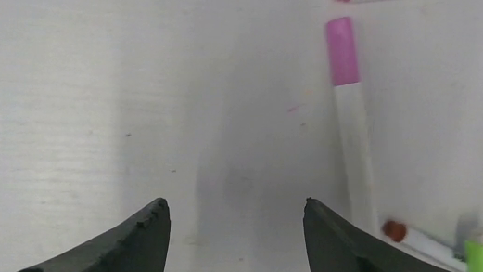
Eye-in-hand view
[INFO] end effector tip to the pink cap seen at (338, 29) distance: 4 in
